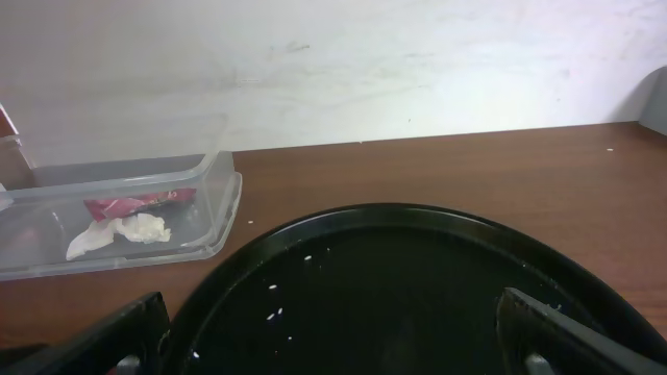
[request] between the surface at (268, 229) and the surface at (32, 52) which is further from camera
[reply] the surface at (32, 52)
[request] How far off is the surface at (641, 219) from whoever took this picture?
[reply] 38.2cm
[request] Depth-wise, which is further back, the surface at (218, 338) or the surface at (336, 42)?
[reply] the surface at (336, 42)
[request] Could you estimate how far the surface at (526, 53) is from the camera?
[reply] 55.1cm
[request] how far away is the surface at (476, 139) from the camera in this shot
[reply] 59.9cm
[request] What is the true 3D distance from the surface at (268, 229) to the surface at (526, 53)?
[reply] 50.0cm
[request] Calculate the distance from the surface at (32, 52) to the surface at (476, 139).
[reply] 73.9cm
